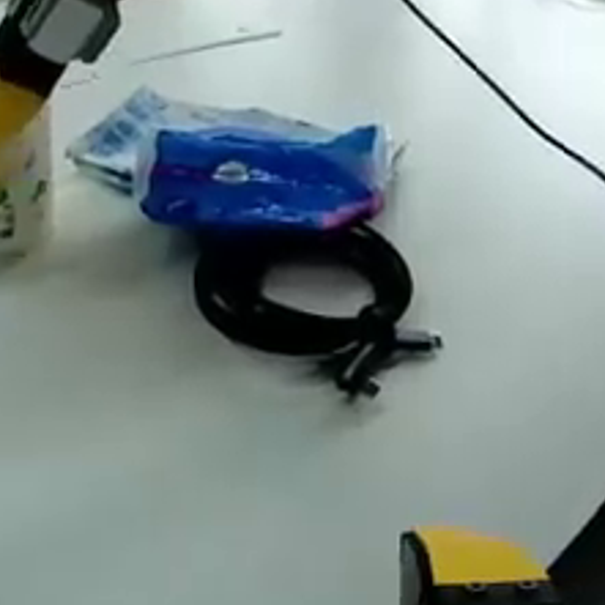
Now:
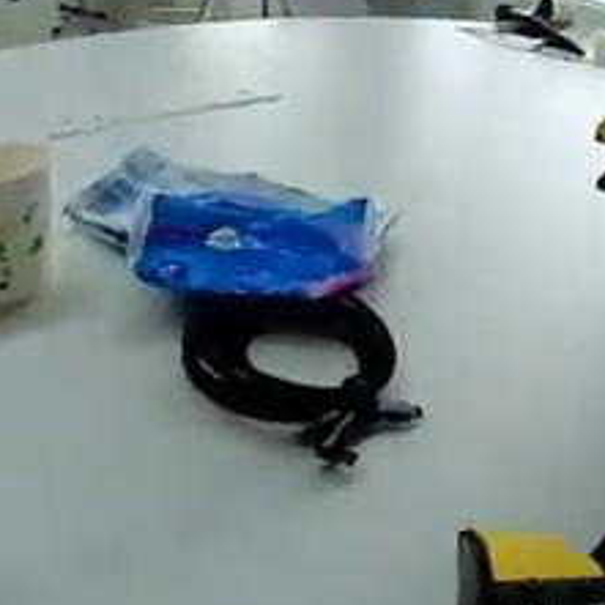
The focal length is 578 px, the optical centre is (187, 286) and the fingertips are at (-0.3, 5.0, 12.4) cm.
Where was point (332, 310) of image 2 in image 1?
[344, 239]
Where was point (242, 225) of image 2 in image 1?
[249, 159]
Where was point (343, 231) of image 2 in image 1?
[352, 160]
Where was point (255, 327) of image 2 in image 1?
[268, 258]
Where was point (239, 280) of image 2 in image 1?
[249, 213]
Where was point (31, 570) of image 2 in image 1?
[53, 526]
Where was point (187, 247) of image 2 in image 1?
[193, 183]
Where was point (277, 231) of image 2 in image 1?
[285, 162]
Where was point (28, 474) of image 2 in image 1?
[44, 425]
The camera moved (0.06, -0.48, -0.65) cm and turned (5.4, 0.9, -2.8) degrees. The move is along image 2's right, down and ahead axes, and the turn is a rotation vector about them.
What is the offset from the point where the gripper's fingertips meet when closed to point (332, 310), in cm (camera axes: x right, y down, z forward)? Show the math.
In image 1: (344, 239)
Lens distortion: small
With the camera's turn undone = (344, 239) rotated by (-5.4, -0.9, 2.8) degrees = (335, 301)
Shift in y = 301 − 310 = -9 px, too small to triangulate
Estimated depth ≈ 30.5 cm
Right of the camera ≈ 7.8 cm
Down from the camera ≈ 1.3 cm
From the fingertips = (right, down, depth) − fingertips = (7.8, 1.3, 30.5) − (-0.3, 5.0, 12.4) = (8.1, -3.7, 18.1) cm
Is that point where the fingertips would close? no
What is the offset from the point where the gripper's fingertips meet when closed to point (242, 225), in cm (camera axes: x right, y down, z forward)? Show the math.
In image 1: (249, 159)
Lens distortion: small
With the camera's turn undone = (249, 159) rotated by (-5.4, -0.9, 2.8) degrees = (244, 218)
Shift in y = 218 − 225 = -7 px, too small to triangulate
Estimated depth ≈ 33.6 cm
Right of the camera = (x − centre x) × depth ÷ focal length = (242 − 187) × 33.6 ÷ 578 = 3.2 cm
Down from the camera = (y − centre y) × depth ÷ focal length = (225 − 286) × 33.6 ÷ 578 = -3.5 cm
From the fingertips = (right, down, depth) − fingertips = (3.2, -3.5, 33.6) − (-0.3, 5.0, 12.4) = (3.5, -8.5, 21.2) cm
Is that point where the fingertips would close? no
